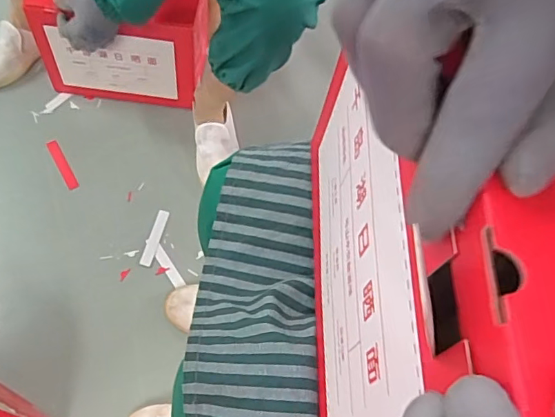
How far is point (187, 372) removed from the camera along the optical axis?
0.31 meters

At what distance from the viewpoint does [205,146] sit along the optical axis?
99.2cm

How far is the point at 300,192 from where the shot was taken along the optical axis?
0.42 m

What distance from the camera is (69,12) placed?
2.847ft

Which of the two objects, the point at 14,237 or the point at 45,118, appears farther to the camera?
the point at 45,118

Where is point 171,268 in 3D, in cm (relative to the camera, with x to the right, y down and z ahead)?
(-20.0, 11.2, 89.9)

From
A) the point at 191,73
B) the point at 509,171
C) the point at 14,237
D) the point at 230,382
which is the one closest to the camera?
the point at 509,171

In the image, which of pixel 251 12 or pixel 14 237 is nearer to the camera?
pixel 251 12

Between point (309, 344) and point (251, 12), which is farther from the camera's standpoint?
point (251, 12)

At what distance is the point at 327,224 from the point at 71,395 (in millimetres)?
637

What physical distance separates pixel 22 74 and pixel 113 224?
1.378ft

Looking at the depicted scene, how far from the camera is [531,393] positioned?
0.406ft

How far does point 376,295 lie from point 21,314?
786 millimetres

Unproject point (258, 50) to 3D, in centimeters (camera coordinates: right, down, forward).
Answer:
(-3.0, -20.5, 70.2)

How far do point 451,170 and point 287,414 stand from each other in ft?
0.71

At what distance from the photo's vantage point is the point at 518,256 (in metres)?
0.14

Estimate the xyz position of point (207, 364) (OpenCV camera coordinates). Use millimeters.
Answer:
(-48, 105, 319)

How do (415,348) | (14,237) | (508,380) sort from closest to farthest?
(508,380)
(415,348)
(14,237)

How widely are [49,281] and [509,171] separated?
87.7 centimetres

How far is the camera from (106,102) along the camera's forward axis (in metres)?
1.08

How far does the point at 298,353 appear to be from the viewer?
0.33 meters

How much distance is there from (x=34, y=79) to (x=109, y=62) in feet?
0.71

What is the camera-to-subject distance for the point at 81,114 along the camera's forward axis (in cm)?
106.6
